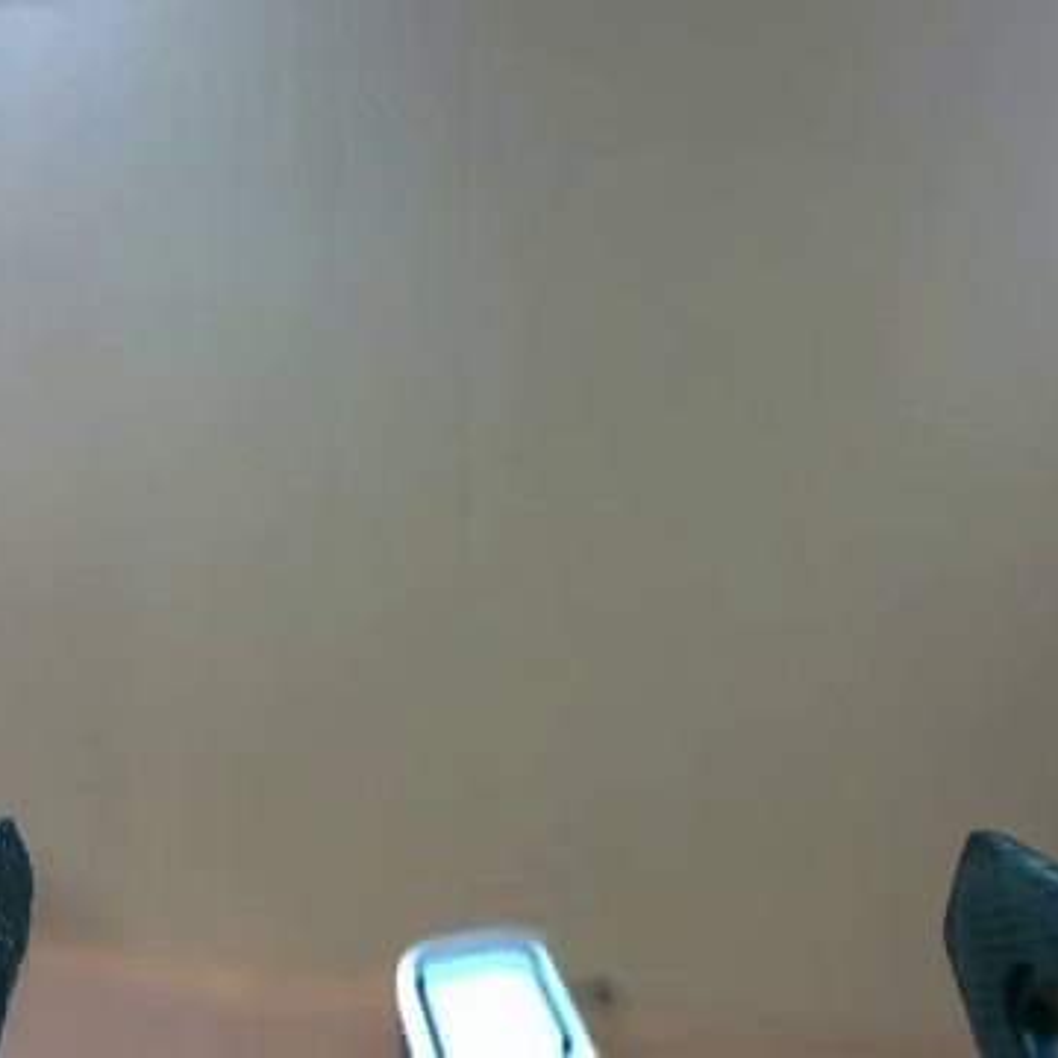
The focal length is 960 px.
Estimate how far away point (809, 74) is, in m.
0.584
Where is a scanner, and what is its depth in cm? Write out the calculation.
Position in the image: (492, 1006)
Opposite edges: (398, 994), (568, 994)
Apparent size = 568 - 398 = 170 px
True size: about 9.4 cm
Distance from the camera = focal length * true size / apparent size = 960 * 9.4 / 170 = 53.1 cm
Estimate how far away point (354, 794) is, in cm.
68.3
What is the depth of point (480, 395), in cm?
64.6
